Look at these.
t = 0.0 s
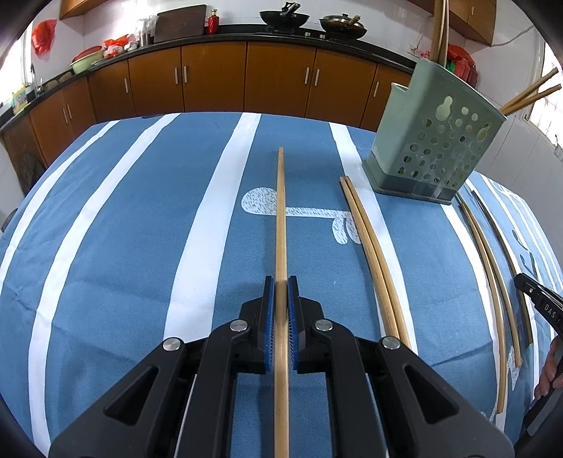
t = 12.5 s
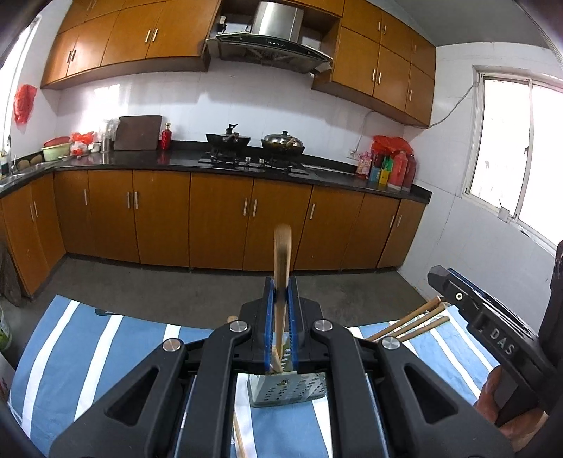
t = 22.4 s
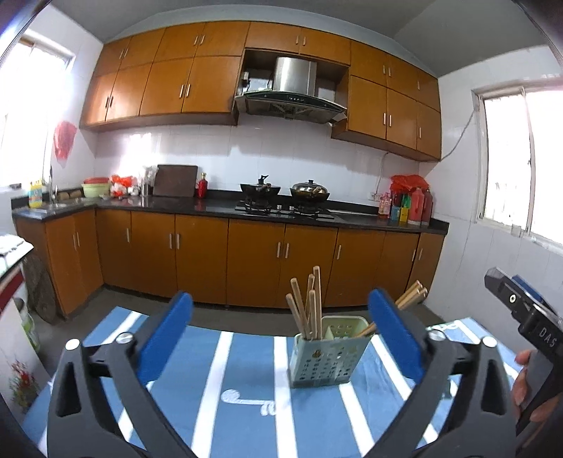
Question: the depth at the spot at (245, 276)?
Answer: 59.0 in.

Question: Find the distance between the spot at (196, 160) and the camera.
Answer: 71.2 in.

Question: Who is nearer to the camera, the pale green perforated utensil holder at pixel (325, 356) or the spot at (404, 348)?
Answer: The spot at (404, 348).

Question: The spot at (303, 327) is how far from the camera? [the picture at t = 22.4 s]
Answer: 11.4 in.

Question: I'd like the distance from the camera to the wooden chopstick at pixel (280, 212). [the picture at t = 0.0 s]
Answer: 6.4 in.

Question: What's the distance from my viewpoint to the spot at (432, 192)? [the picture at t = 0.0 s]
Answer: 8.0 in.

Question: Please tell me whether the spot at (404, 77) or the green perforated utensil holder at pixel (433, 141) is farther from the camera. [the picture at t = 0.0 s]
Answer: The spot at (404, 77).

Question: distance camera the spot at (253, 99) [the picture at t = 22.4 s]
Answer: 53.8 in.

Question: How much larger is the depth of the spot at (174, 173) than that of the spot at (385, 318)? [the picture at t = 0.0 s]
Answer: 2.7 in.

